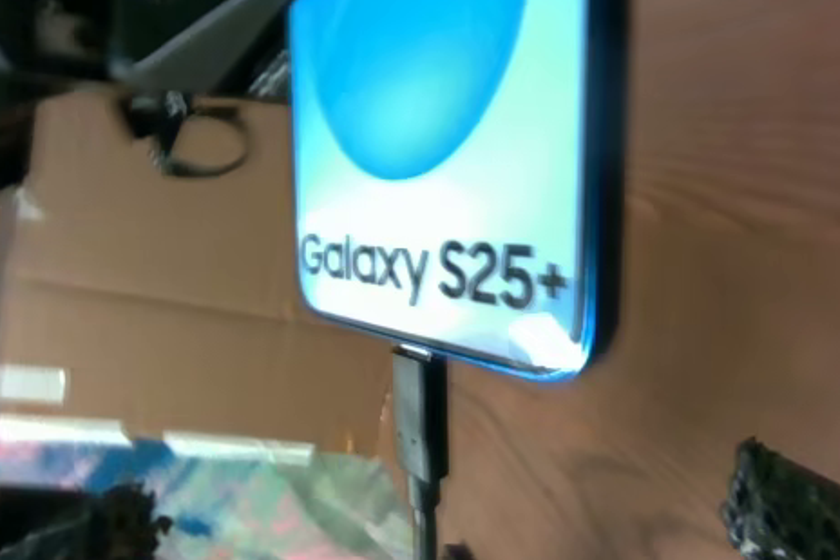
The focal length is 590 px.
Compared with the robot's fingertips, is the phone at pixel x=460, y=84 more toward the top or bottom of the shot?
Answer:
The phone at pixel x=460, y=84 is closer to the top edge than the robot's fingertips.
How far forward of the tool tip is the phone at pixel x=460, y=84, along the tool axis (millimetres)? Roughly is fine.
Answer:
The gripper's remaining advance to be level with the phone at pixel x=460, y=84 is 17 mm.
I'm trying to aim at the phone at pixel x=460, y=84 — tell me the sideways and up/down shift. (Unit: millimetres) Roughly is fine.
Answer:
Before approaching the phone at pixel x=460, y=84, the arm must first move 6 mm to the right and 64 mm up.
